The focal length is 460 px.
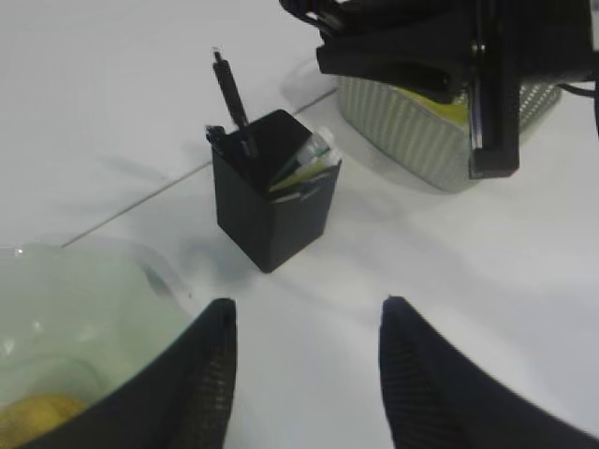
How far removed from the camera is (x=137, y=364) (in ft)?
1.116

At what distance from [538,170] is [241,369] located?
0.393m

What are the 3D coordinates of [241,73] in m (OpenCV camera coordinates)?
(-0.073, -0.168, 0.570)

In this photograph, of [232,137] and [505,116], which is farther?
[232,137]

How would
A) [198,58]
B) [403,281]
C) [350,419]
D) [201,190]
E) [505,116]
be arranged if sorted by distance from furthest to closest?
[198,58] > [201,190] > [403,281] > [350,419] > [505,116]

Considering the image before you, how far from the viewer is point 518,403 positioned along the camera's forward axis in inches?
2.86

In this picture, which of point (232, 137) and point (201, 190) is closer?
point (232, 137)

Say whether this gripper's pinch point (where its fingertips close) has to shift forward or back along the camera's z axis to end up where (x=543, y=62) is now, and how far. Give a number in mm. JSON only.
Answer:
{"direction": "forward", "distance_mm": 85}

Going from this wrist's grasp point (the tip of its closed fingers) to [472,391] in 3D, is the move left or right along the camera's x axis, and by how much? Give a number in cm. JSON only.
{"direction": "right", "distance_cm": 2.6}

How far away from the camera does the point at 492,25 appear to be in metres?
0.209

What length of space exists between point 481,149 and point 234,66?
0.422 metres

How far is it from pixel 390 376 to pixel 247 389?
0.873 feet

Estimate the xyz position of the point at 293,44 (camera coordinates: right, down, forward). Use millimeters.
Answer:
(-9, -221, 617)

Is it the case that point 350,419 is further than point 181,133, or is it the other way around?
point 181,133

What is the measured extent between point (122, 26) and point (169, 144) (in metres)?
0.219

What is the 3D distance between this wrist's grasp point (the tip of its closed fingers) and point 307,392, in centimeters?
25.4

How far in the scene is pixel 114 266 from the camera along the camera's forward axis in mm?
341

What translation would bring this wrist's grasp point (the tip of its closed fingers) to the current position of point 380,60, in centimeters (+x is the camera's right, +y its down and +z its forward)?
(3.8, -10.6, 11.0)

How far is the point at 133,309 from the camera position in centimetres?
33.6

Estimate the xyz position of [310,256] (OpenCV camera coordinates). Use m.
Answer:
(0.009, 0.044, 0.424)

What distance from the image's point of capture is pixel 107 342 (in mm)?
350

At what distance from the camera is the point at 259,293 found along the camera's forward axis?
39.6 centimetres

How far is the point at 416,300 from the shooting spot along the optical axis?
407 mm

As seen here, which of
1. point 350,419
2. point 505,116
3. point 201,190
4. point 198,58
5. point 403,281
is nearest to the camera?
point 505,116

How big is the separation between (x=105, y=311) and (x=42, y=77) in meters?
0.324

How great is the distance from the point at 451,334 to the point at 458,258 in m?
0.079

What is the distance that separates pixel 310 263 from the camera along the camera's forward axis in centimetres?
41.9
